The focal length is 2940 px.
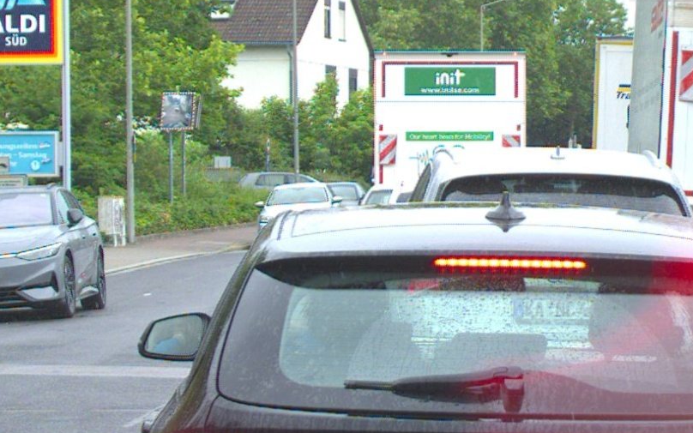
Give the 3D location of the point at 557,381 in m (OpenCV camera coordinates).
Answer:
(0.48, 0.37, 6.65)

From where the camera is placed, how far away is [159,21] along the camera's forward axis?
7225 centimetres

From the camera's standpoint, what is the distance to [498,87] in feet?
137

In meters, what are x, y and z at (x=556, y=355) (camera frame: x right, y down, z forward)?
(0.46, 0.31, 6.49)

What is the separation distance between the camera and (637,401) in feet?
21.9

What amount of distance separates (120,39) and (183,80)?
2.06 meters

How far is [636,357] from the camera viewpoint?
670 centimetres

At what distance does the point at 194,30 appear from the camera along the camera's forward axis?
72.7m

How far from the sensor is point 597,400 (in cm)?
656

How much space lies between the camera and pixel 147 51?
74.5 meters

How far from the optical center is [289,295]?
20.0ft

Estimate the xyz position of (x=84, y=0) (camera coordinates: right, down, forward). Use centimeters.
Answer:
(-554, -455, 6236)

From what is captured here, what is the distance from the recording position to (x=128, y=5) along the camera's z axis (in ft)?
242
